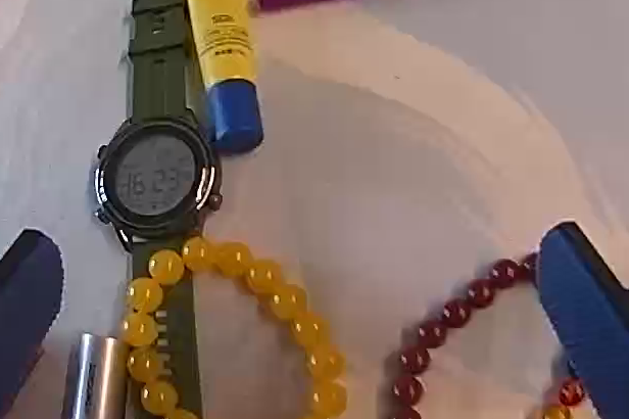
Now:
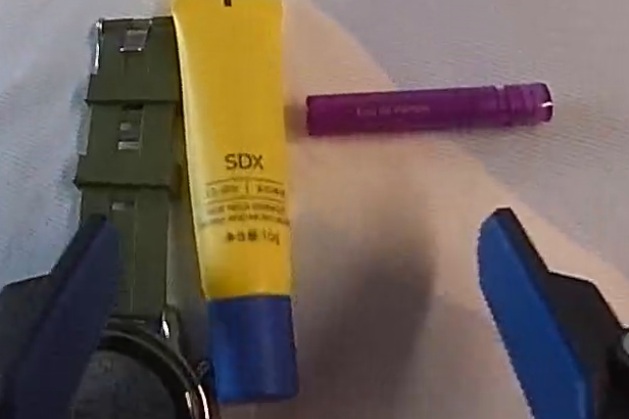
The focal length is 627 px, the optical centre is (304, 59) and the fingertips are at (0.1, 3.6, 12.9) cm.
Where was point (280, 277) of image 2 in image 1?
[247, 71]
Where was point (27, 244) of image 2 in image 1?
[99, 103]
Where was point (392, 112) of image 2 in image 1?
out of view
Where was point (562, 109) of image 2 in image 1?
out of view
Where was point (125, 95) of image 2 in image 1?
[154, 5]
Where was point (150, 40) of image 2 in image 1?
out of view
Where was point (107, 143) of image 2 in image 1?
[146, 31]
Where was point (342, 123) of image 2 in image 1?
out of view
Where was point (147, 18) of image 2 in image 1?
out of view
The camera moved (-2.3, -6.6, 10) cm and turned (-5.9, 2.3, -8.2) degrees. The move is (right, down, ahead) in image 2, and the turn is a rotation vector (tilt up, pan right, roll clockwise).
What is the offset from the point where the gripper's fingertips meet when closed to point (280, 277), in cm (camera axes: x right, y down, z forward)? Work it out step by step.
Same point in image 1: (247, 71)
Lens distortion: small
With the camera's turn undone = (247, 71) rotated by (5.9, -2.3, 8.2) degrees = (225, -4)
Disparity in y = -4 - 277 = -281 px
Pixels from centre = -4 - 59 = -63 px
Depth = (focal length * move down - pixels from centre * move ahead) / disparity = (627 * (-6.6) - (-63) * 10) / (-281) = (-4138.2 - (-630)) / (-281) = -3508.2 / (-281) = 12.5 cm
Right of the camera: about -0.5 cm
Down from the camera: about 4.5 cm
Offset = (right, down, depth) - fingertips = (-0.5, 4.5, 12.5) - (0.1, 3.6, 12.9) = (-0.6, 0.9, -0.4) cm
If I closed now, would that point be between the fingertips? yes
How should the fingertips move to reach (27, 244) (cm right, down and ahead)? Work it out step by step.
Same point in image 1: (99, 103)
Lens distortion: too large to triangulate
Estimated depth: about 14.0 cm
Right of the camera: about -6.9 cm
Down from the camera: about 4.6 cm
Offset = (right, down, depth) - fingertips = (-6.9, 4.6, 14.0) - (0.1, 3.6, 12.9) = (-7.0, 1.0, 1.1) cm
If I closed now, would that point be between the fingertips? no
